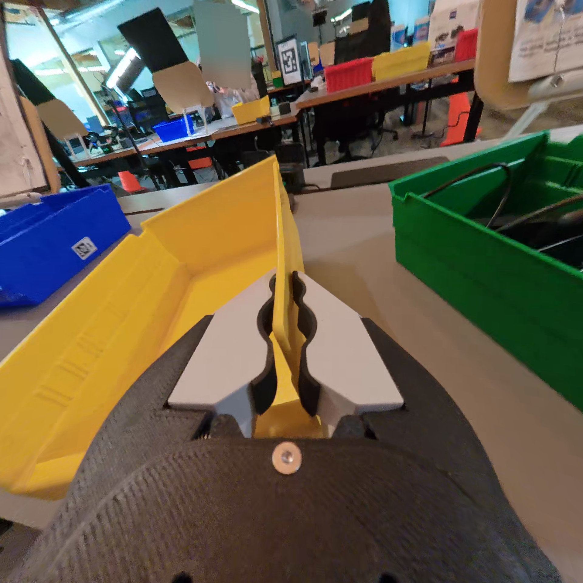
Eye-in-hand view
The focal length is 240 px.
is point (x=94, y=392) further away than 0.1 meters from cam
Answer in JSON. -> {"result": true}
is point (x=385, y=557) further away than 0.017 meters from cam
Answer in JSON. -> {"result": true}
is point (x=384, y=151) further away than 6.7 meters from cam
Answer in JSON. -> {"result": false}
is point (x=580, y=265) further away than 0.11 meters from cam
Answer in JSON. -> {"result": true}
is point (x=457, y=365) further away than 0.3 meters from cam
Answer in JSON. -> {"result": false}
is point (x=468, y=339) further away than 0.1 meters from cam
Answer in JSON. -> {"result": true}
